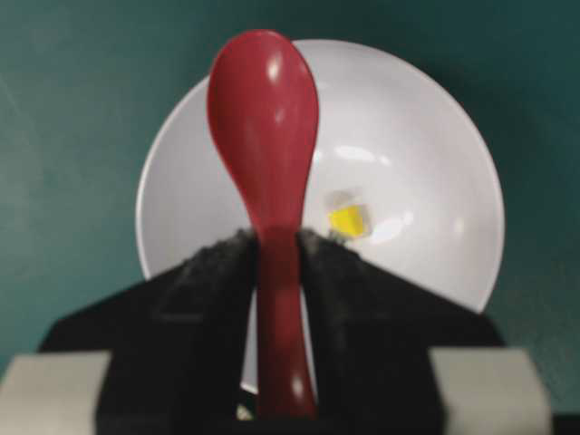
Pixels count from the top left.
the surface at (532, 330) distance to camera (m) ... 0.310
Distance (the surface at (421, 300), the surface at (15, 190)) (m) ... 0.296
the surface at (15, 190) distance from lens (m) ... 0.333
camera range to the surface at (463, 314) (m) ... 0.088
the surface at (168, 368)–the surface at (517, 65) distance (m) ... 0.277
